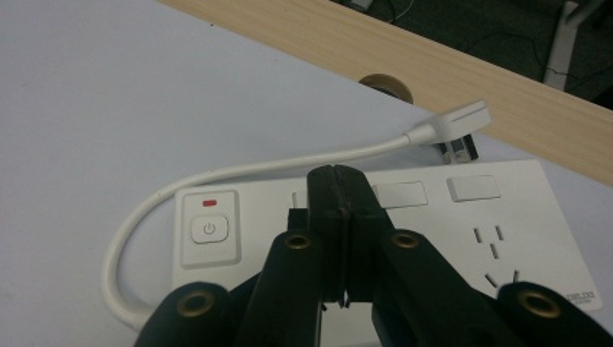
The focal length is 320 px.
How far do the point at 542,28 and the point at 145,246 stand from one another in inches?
57.61

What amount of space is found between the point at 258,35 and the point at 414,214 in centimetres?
20.5

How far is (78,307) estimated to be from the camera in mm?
164

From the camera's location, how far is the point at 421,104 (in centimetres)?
25.7

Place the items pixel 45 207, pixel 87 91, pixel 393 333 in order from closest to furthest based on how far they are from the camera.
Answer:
pixel 393 333
pixel 45 207
pixel 87 91

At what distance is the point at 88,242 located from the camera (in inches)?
6.97

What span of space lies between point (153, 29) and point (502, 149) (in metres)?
0.273

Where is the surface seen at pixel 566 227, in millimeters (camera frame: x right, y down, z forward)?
(143, 30, 171)

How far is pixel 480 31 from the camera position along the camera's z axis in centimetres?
110.8

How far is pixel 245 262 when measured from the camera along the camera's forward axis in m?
0.154

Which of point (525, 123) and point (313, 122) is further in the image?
point (525, 123)

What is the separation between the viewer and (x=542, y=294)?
0.057m

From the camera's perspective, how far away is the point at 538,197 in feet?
0.581

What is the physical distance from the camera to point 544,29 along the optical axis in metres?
1.131

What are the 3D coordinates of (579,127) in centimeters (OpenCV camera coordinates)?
(22.5, -3.7, 25.7)

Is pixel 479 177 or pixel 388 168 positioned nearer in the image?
pixel 479 177

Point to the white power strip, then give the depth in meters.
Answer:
(443, 224), 0.167 meters

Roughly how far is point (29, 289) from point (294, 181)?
15.1 centimetres
